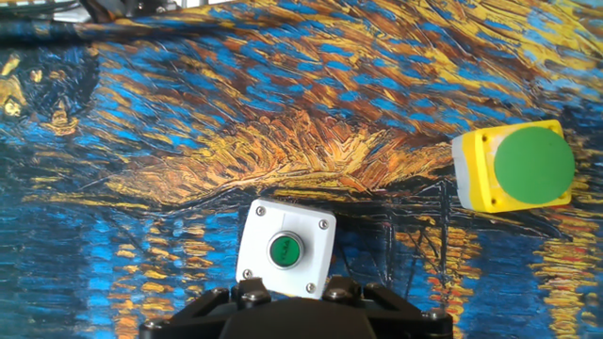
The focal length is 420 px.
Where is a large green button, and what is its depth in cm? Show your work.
Location: (534, 166)
Edges: (495, 165), (574, 165)
Size in the image = 574 - 495 = 79 px
True size ≈ 6.0 cm
Depth = focal length × true size / size in the image = 420 × 6.0 / 79 = 31.9 cm
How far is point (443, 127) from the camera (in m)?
0.417
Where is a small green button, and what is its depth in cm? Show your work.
Location: (285, 250)
Edges: (269, 251), (300, 251)
Size in the image = 300 - 269 = 31 px
True size ≈ 2.4 cm
Depth = focal length × true size / size in the image = 420 × 2.4 / 31 = 32.5 cm
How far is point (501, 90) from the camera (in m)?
0.417
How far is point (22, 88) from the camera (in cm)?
43.2
